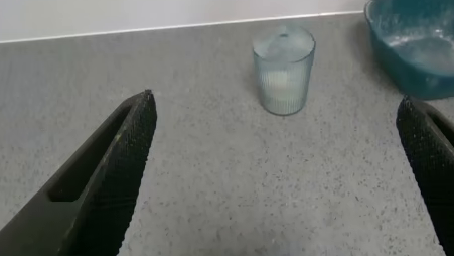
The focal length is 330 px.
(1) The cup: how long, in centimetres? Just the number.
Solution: 12.8
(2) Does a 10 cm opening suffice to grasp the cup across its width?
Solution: Yes
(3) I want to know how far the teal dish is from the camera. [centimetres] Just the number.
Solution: 55.7
